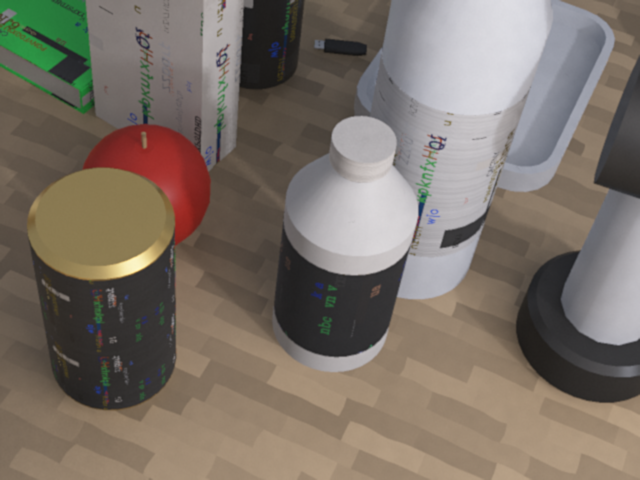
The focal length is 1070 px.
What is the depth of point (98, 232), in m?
0.476
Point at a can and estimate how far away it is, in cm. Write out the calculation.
Location: (106, 285)
Opposite edges: (38, 290), (175, 288)
Span in the image = √((175 − 38)² + (290 − 288)²) = 137 px
Physical span ≈ 6.4 cm
Distance from the camera = focal length × physical span / span in the image = 1070 × 6.4 / 137 = 50.0 cm
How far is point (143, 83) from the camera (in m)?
0.635
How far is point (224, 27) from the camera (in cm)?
59.0
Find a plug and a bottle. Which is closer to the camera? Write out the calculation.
Plug: pixel (341, 47), depth ≈ 74.7 cm
Bottle: pixel (343, 249), depth ≈ 50.5 cm
Comparison: 50.5 < 74.7
Closer: bottle
